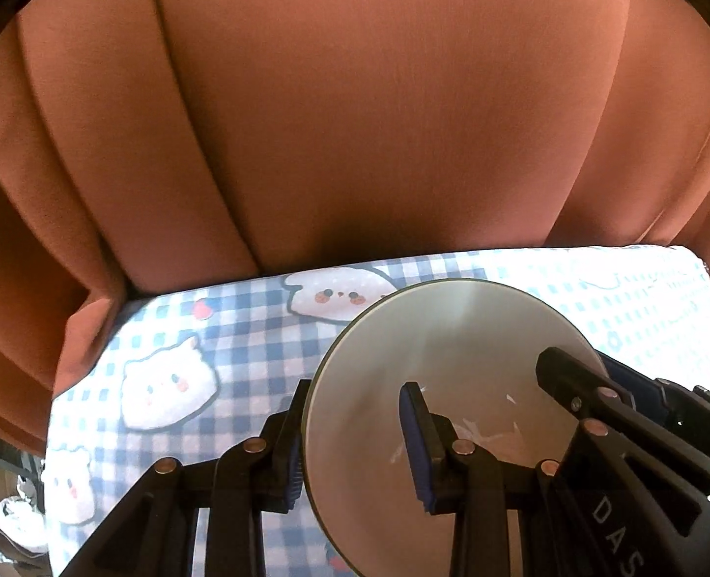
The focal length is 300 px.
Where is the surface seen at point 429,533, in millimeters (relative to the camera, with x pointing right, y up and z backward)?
(30, -96, -88)

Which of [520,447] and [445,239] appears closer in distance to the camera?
[520,447]

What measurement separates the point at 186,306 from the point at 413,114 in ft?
0.87

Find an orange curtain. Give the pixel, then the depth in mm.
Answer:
[354, 139], 200 mm

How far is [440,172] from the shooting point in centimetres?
23.8

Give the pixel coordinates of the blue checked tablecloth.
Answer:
[236,340]

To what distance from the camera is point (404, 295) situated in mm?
118

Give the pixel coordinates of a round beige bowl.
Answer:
(452, 360)

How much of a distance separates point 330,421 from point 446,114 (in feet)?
0.70

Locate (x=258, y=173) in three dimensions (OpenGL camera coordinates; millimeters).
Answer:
(-71, 86, -205)

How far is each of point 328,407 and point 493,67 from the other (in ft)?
0.78

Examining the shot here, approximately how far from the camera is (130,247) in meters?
0.20

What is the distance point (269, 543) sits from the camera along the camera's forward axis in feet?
0.47

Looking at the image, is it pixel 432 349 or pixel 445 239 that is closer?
pixel 432 349

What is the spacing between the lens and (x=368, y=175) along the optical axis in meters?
0.23

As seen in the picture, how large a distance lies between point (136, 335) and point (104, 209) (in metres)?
0.14

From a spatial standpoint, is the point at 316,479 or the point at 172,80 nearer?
the point at 316,479

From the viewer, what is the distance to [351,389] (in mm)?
106

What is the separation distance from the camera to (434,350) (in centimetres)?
12.6

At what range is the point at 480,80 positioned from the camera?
0.17 meters
